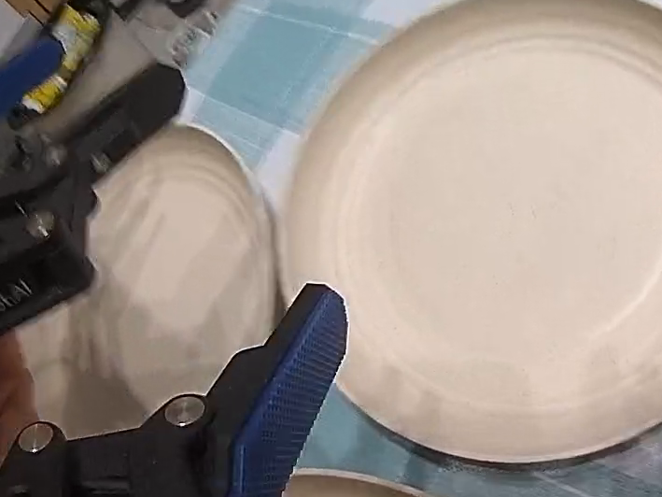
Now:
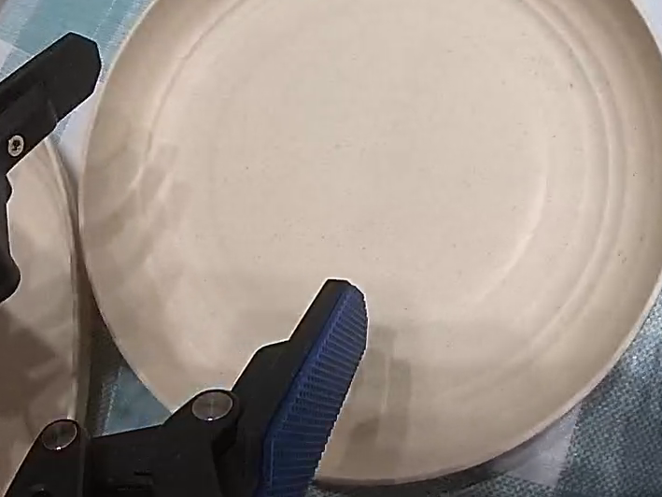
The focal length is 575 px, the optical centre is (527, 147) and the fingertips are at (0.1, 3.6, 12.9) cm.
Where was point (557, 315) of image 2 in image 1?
out of view
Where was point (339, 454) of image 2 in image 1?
[483, 438]
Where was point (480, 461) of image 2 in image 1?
[591, 453]
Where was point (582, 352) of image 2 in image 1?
out of view
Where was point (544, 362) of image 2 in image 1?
[659, 378]
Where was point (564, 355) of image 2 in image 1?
out of view
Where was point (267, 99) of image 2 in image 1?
[446, 159]
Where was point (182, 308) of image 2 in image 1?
[367, 324]
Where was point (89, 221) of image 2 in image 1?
[288, 251]
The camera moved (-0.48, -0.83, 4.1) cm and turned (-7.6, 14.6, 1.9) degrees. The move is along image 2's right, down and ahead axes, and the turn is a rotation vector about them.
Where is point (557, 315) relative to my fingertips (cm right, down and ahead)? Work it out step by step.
Match in image 1: out of view, so can't triangulate
Depth by eye ≈ 16.6 cm
Right of the camera ≈ 0.9 cm
Down from the camera ≈ 5.0 cm
From the fingertips = (right, down, depth) - fingertips = (0.9, 5.0, 16.6) - (0.1, 3.6, 12.9) = (0.8, 1.4, 3.7) cm
Would closing now pinch that exact spot? no
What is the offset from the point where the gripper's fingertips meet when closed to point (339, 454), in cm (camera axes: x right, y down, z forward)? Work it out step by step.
Match in image 1: (483, 438)
Lens distortion: too large to triangulate
Depth by eye ≈ 13.2 cm
Right of the camera ≈ -5.0 cm
Down from the camera ≈ 8.2 cm
From the fingertips = (right, down, depth) - fingertips = (-5.0, 8.2, 13.2) - (0.1, 3.6, 12.9) = (-5.1, 4.6, 0.3) cm
Would closing now pinch that exact spot? no
